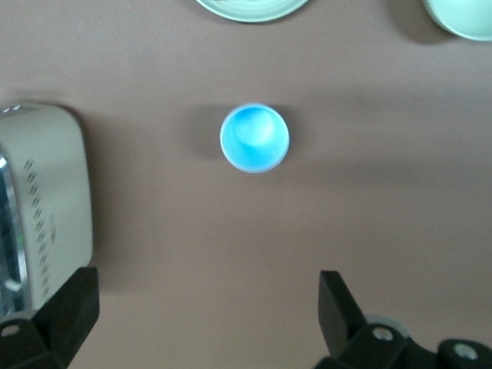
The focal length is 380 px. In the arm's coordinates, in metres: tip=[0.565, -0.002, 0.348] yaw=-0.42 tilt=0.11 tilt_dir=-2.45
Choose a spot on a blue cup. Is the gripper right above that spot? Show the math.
Blue cup: pixel (254, 137)
Spot straight below the gripper: (235, 157)
Gap right in the image ≈ 0.023 m
Gap up in the image ≈ 0.013 m
Image right, in the arm's axes = (cos(yaw), sin(yaw)) = (cos(-0.42), sin(-0.42)) = (0.913, -0.408)
Image up, in the arm's axes = (-sin(yaw), cos(yaw)) = (0.408, 0.913)
Move = gap right × image right + gap up × image up = 0.023 × (0.913, -0.408) + 0.013 × (0.408, 0.913) = (0.026, 0.002) m
Target = tip + move = (0.565, -0.002) + (0.026, 0.002) = (0.591, 0.000) m
Length of the move = √(0.026² + 0.002²) = 0.026 m
Lined up (within 0.02 m)? 0.026 ≥ 0.02, so no
